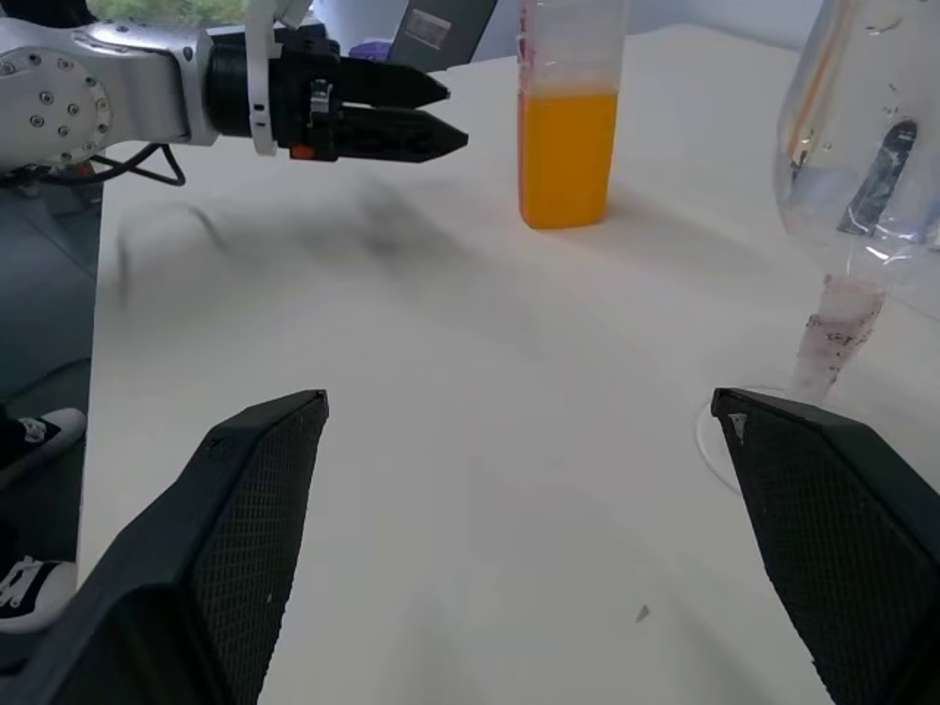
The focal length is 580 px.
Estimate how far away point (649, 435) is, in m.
0.234
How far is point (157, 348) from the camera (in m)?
0.298
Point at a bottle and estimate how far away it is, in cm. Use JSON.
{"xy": [569, 37], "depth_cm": 30.2}
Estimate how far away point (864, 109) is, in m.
0.139
